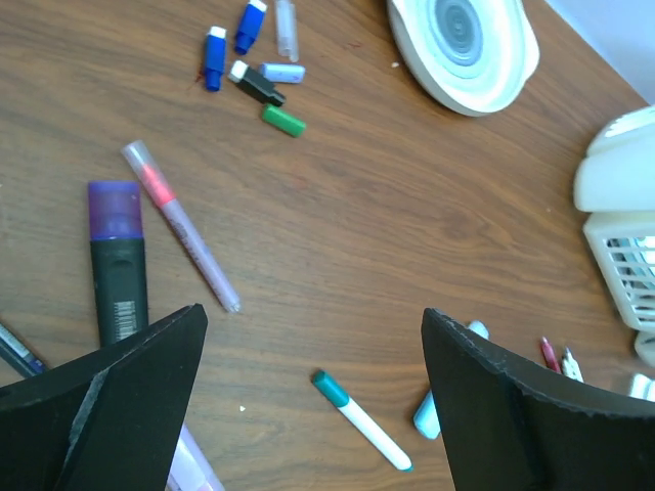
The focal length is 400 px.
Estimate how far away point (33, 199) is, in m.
0.209
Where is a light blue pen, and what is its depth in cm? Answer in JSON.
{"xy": [325, 384], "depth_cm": 29.0}
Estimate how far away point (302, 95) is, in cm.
30.2
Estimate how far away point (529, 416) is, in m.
0.069
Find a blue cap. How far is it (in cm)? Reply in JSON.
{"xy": [251, 23], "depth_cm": 27.0}
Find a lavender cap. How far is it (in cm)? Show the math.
Position in the image: (115, 199)
Opposite edges: (114, 181), (116, 238)
Size in the image = sqrt((116 - 114)^2 + (238 - 181)^2) = 57 px
Physical size ≈ 3.2 cm
Distance from the camera = focal length * physical size / size in the image = 400 * 3.2 / 57 = 22.5 cm
